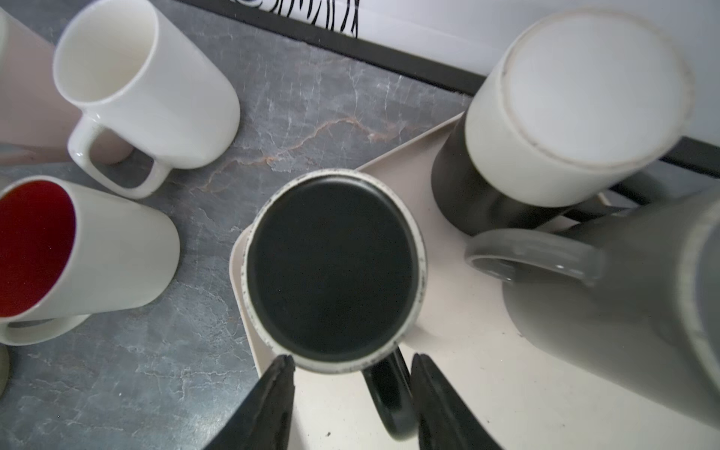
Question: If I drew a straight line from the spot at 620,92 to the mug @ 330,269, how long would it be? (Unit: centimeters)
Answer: 12.8 cm

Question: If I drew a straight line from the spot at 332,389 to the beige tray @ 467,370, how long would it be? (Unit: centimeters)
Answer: 9.7 cm

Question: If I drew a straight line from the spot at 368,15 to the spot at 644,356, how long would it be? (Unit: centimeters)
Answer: 29.4 cm

